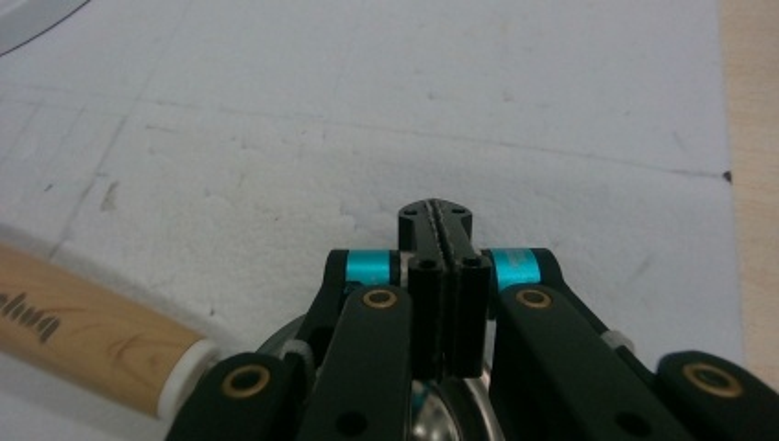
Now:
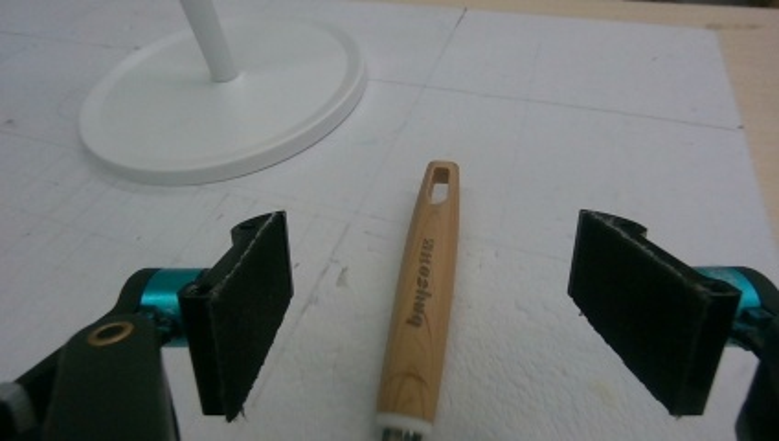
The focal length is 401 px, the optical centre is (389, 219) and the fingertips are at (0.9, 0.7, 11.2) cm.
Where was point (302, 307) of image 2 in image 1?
[52, 247]
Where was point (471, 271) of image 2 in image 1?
[285, 165]
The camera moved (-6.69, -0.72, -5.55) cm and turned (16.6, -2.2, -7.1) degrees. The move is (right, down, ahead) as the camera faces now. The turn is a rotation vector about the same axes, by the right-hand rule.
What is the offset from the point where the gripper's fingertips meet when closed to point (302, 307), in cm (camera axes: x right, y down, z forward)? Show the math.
Same point in image 1: (52, 247)
Lens distortion: small
With the camera's turn undone = (52, 247) rotated by (-16.6, 2.2, 7.1) degrees = (54, 323)
Parallax in x = 54 - 302 = -248 px
Pixels from centre = 54 - 389 = -335 px
Depth = (focal length * move right - pixels from centre * move ahead) / parallax = (401 * (-6.69) - (-335) * (-5.55)) / (-248) = (-2682.69 - 1859.25) / (-248) = -4541.94 / (-248) = 18.3 cm
Right of the camera = (x - centre x) * depth / focal length = (302 - 389) * 18.3 / 401 = -4.0 cm
Down from the camera = (y - centre y) * depth / focal length = (307 - 219) * 18.3 / 401 = 4.0 cm
Offset = (right, down, depth) - fingertips = (-4.0, 4.0, 18.3) - (0.9, 0.7, 11.2) = (-4.9, 3.3, 7.1) cm
Would closing now pinch that exact spot? no
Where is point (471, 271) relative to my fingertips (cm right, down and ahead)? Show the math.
Same point in image 1: (285, 165)
Lens distortion: small
With the camera's turn undone = (285, 165) rotated by (-16.6, 2.2, 7.1) degrees = (302, 270)
Parallax in x = 302 - 471 = -169 px
Pixels from centre = 302 - 389 = -87 px
Depth = (focal length * move right - pixels from centre * move ahead) / parallax = (401 * (-6.69) - (-87) * (-5.55)) / (-169) = (-2682.69 - 482.85) / (-169) = -3165.54 / (-169) = 18.7 cm
Right of the camera = (x - centre x) * depth / focal length = (471 - 389) * 18.7 / 401 = 3.8 cm
Down from the camera = (y - centre y) * depth / focal length = (271 - 219) * 18.7 / 401 = 2.4 cm
Offset = (right, down, depth) - fingertips = (3.8, 2.4, 18.7) - (0.9, 0.7, 11.2) = (2.9, 1.7, 7.5) cm
Would closing now pinch that exact spot? no
